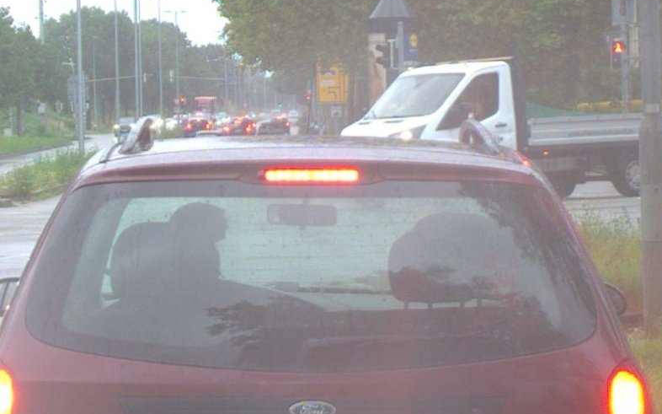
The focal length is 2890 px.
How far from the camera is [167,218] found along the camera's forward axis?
6.13 m

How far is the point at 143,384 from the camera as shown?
239 inches

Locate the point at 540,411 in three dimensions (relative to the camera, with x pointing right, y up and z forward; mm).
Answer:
(442, -427, 6102)

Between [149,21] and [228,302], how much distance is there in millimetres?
614

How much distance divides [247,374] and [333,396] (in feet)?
0.62

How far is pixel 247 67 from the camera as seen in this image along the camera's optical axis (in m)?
6.08

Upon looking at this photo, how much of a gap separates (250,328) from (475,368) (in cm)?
48

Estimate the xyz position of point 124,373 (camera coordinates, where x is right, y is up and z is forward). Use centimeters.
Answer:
(-44, -35, 617)

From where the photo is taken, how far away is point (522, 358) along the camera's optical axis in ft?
20.1

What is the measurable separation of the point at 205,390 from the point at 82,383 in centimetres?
26

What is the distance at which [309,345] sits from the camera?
6095 millimetres

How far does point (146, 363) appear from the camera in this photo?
6.22 meters

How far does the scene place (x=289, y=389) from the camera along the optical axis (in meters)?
6.15

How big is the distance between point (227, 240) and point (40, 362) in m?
0.48

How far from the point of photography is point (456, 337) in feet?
20.2

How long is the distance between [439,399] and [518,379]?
18cm

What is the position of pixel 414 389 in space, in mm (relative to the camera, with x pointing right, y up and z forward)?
(176, -383, 6100)

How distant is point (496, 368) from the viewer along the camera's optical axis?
609 cm
